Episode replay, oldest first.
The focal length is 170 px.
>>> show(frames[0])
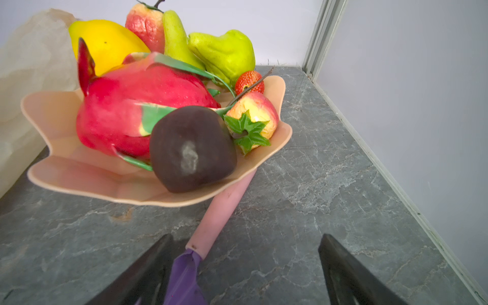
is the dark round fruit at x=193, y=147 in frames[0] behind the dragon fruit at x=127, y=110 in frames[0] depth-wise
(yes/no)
no
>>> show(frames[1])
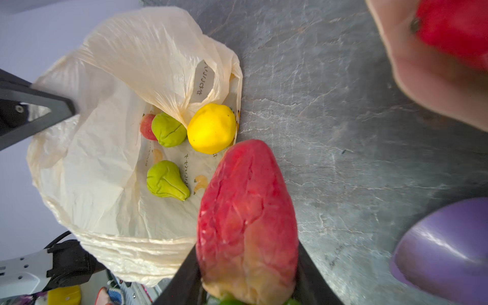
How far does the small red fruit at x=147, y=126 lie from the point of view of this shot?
Depth: 38.3 cm.
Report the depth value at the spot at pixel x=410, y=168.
I'd estimate 15.9 cm.
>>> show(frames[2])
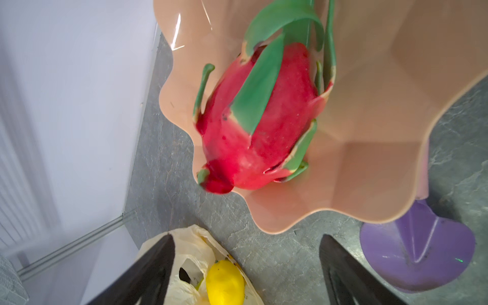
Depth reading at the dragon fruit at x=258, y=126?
11.1 cm, roughly.
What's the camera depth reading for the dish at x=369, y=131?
Depth: 12.6 cm.
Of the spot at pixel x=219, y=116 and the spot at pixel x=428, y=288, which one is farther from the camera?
Probably the spot at pixel x=428, y=288.
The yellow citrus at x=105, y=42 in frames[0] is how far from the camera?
The yellow citrus at x=105, y=42 in frames[0] sits about 17.0 cm away.
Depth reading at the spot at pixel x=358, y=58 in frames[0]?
Estimated at 31.3 cm.
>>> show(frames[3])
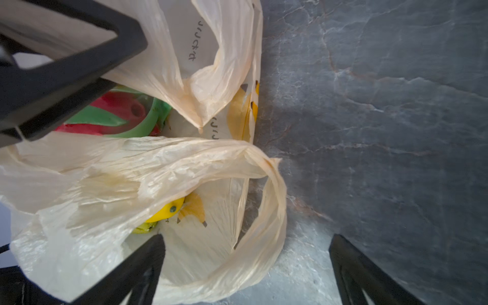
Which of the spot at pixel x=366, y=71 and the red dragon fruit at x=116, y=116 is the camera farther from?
That's the red dragon fruit at x=116, y=116.
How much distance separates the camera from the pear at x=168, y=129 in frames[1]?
The pear at x=168, y=129 in frames[1] sits about 32.9 cm away.
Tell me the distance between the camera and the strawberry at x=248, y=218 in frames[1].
Approximately 6.8 cm.
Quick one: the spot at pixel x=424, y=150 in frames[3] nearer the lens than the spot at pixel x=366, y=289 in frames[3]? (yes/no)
no
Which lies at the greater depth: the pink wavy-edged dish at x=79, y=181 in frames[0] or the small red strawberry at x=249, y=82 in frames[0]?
The more distant is the small red strawberry.
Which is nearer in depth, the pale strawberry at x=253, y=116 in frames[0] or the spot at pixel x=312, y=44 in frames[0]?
the pale strawberry at x=253, y=116 in frames[0]
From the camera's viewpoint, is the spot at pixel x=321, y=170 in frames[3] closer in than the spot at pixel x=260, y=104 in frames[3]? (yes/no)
yes
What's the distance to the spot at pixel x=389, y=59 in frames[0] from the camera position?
26.5 cm, roughly.
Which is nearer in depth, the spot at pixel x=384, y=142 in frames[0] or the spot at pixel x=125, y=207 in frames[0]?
The nearer one is the spot at pixel x=125, y=207 in frames[0].
